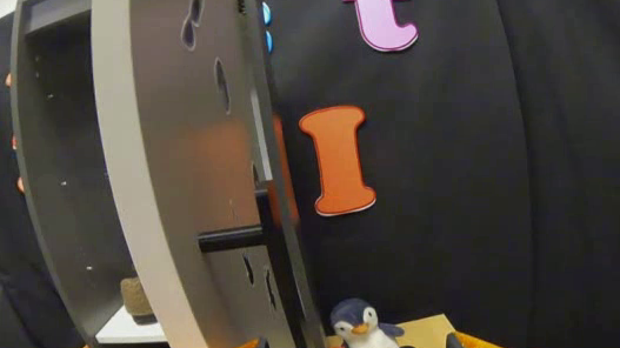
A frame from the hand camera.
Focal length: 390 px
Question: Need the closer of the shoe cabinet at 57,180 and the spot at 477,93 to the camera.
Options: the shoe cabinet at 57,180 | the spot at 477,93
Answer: the shoe cabinet at 57,180

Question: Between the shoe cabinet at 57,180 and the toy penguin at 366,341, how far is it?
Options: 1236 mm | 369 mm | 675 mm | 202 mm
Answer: 675 mm

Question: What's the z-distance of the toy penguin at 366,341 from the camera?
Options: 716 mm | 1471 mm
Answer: 716 mm

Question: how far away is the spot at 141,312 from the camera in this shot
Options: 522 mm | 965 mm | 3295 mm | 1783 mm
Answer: 522 mm

